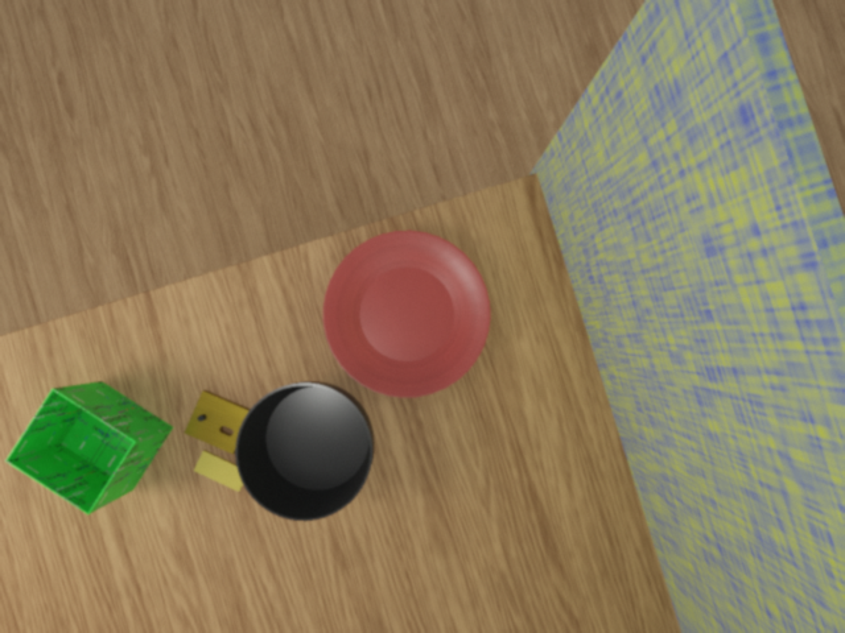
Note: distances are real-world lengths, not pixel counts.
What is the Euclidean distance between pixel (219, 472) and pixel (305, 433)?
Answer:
5.4 in
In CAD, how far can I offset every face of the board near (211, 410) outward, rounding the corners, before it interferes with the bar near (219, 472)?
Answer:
0.6 in
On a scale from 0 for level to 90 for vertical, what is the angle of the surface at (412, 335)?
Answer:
0 deg
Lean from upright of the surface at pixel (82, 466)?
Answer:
1 deg
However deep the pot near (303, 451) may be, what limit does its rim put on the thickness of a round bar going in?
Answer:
6.7 in
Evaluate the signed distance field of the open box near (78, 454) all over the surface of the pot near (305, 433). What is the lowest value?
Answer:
4.9 in
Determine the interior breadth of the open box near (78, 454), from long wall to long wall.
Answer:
4.2 in
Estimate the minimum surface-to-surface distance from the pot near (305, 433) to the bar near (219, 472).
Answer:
1.3 in
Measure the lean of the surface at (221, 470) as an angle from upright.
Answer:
90 deg
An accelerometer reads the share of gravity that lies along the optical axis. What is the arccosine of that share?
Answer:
2 deg
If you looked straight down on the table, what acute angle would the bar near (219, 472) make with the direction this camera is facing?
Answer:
64 deg
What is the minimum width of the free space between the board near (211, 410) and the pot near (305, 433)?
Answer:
0.8 in
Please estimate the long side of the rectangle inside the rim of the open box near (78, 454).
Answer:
4.9 in
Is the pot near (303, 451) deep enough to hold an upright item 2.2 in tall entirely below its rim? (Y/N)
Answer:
Y
